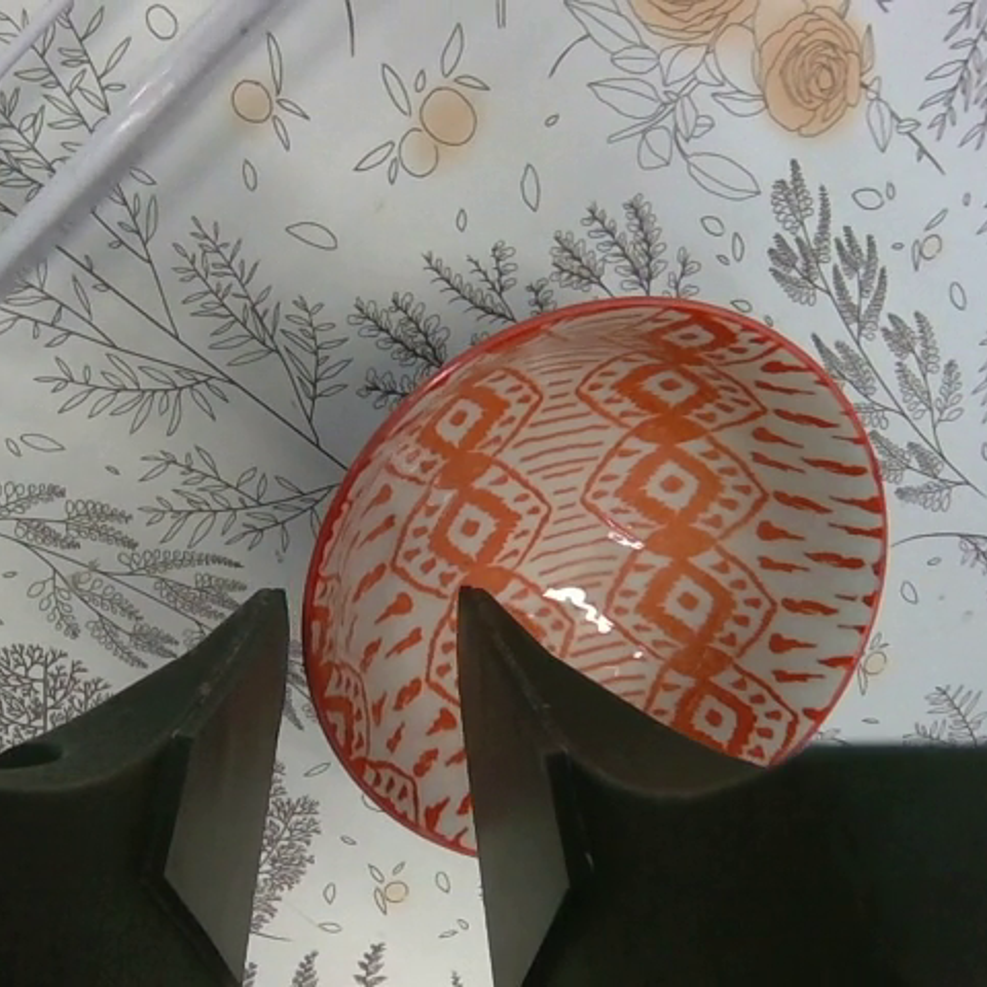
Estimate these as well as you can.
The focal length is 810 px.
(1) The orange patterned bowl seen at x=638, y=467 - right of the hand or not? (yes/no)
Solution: yes
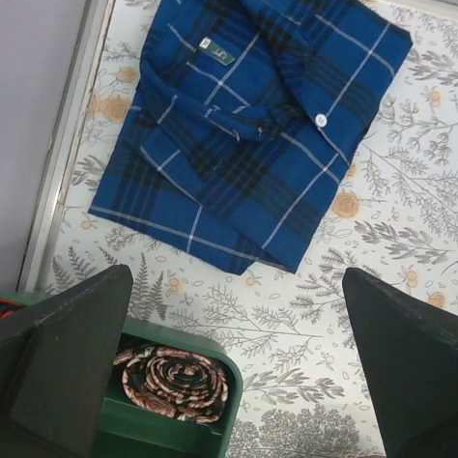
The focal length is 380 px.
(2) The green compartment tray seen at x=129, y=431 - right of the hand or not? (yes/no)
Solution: no
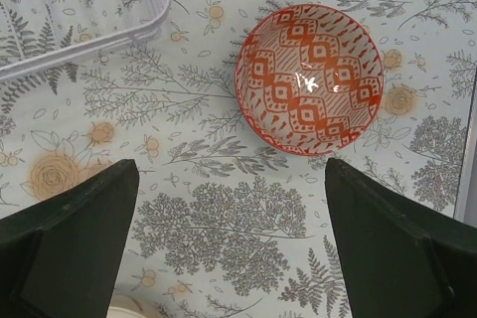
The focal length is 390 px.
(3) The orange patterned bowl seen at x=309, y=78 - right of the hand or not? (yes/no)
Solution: yes
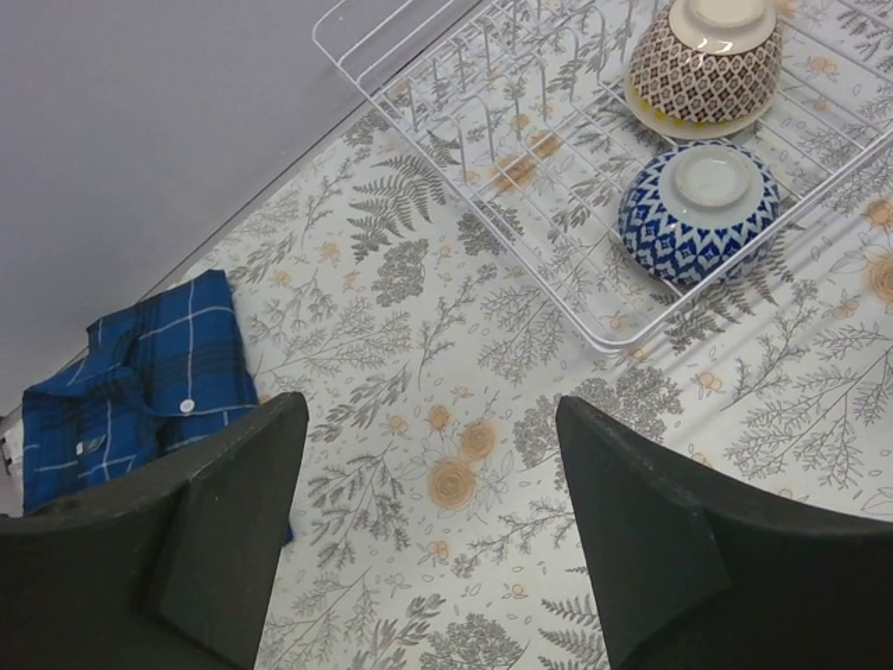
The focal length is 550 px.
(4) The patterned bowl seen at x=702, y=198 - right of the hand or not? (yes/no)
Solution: yes
